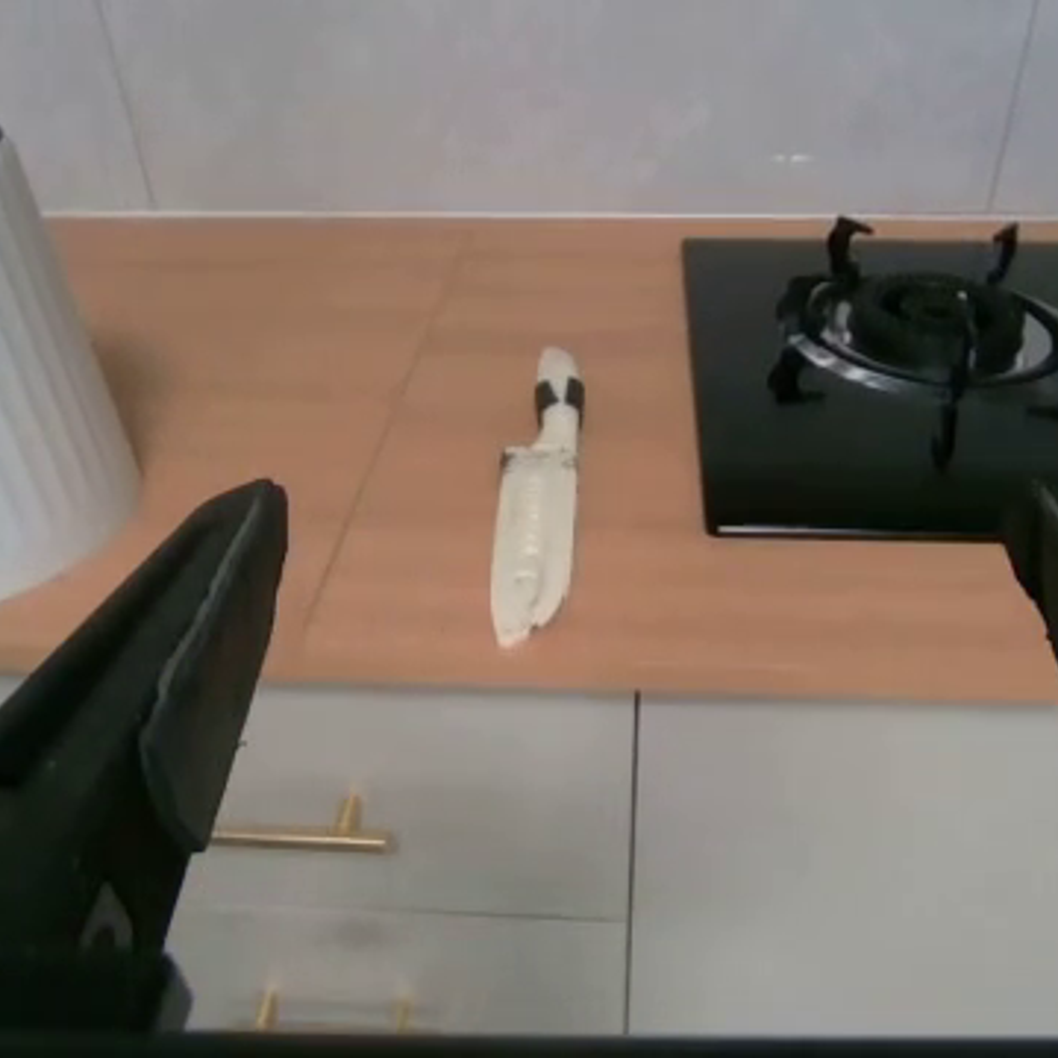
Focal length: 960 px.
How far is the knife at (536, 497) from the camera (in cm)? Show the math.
Actual size ≈ 4.0 cm
Edges: (501, 495), (577, 501)
Size in pixels = √((577 - 501)² + (501 - 495)²) = 76 px
Depth = focal length × actual size / size in pixels = 960 × 4.0 / 76 = 50.5 cm
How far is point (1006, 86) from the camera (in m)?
0.870
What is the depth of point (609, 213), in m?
0.952
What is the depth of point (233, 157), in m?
0.925
